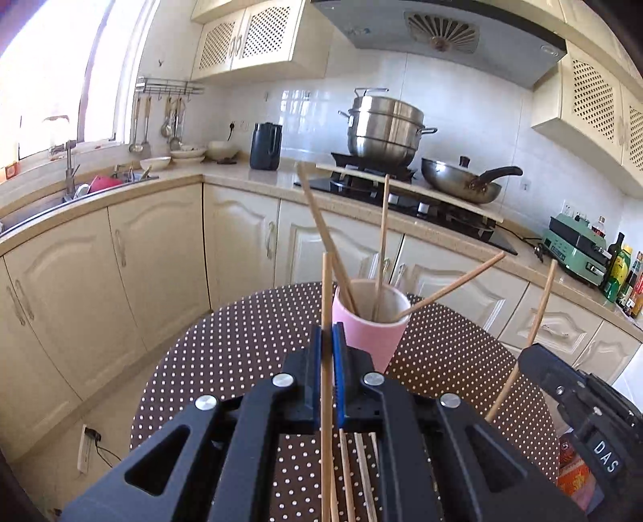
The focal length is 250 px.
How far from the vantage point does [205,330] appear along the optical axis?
310mm

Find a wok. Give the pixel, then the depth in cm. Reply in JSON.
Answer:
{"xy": [462, 181], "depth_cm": 65.4}

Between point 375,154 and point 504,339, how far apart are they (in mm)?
759

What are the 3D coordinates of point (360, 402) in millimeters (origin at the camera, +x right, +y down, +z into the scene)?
(12, 43, 71)

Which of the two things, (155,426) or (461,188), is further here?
(461,188)

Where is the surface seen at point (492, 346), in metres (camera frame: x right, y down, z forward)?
(0.307, 0.143, 0.361)

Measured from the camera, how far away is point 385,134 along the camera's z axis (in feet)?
2.418

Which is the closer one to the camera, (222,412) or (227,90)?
(222,412)

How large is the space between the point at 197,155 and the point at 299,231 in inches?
35.69

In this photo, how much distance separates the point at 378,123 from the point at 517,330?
32.34 inches

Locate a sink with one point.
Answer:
(60, 201)

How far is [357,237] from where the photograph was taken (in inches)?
28.38

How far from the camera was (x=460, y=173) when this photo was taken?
64.5 cm

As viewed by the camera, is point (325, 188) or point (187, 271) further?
point (187, 271)

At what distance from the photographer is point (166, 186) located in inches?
29.41

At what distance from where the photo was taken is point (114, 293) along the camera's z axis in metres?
0.659

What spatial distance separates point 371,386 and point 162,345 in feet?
3.977

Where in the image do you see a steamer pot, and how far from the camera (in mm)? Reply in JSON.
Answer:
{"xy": [386, 131], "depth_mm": 731}

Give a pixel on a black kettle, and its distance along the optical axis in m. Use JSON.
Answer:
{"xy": [265, 145], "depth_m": 1.012}

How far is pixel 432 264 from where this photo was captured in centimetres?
64.8

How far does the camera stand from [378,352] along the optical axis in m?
0.234

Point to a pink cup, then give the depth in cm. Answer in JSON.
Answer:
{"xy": [372, 327], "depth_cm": 21.6}

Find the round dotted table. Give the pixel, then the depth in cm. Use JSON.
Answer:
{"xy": [225, 361], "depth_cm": 27.4}
